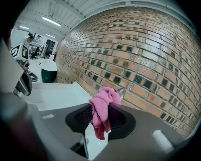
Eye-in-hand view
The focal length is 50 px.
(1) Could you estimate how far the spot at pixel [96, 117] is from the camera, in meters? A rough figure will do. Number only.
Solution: 0.08
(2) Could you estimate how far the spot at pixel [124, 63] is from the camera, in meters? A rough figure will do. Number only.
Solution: 0.29
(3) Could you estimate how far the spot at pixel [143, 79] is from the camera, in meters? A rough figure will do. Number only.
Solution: 0.23
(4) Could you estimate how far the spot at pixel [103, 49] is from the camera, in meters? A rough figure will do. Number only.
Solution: 0.38
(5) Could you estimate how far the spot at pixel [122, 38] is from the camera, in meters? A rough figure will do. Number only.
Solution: 0.29
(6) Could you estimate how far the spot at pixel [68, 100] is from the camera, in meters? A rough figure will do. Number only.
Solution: 0.33
